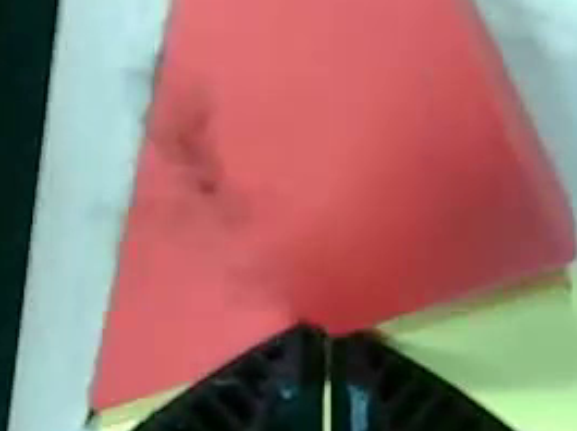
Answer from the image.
What's the depth of the red triangle at (323, 112) in this frame? Use a full sentence. -> The distance between the camera and the red triangle at (323, 112) comes out to 4.7 inches.
What distance is the spot at (501, 35) from the camera at? Tell me briefly. -> The camera depth at the spot at (501, 35) is 4.3 inches.
How long would a straight line from the red triangle at (323, 112) to the spot at (373, 66) be? Use a full sentence. -> The estimated distance from the spot at (373, 66) to the red triangle at (323, 112) is 0.4 inches.
Given 10 inches, is the spot at (194, 133) nearer the camera than that? (Y/N) -> Y
Say the depth of the spot at (251, 59). Use a full sentence. -> The spot at (251, 59) has a depth from the camera of 4.5 inches.
